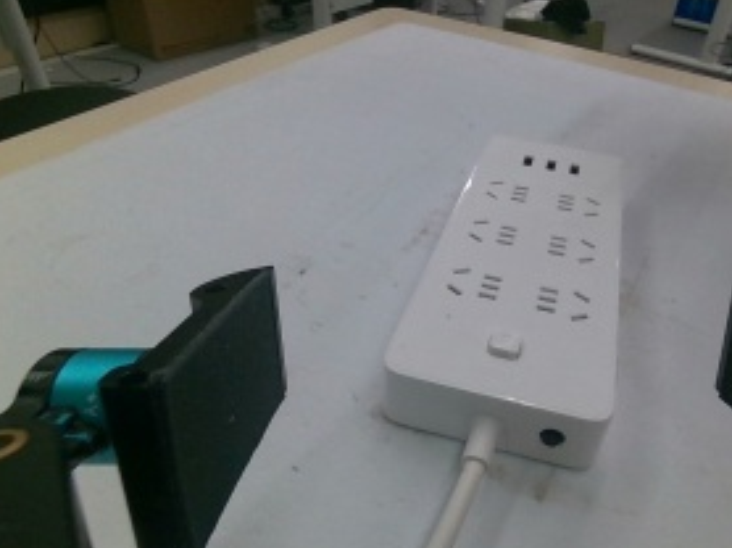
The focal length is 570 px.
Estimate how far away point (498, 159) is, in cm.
34.6
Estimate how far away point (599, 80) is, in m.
0.56
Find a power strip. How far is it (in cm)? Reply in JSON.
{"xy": [501, 349], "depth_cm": 22.0}
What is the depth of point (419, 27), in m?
0.65
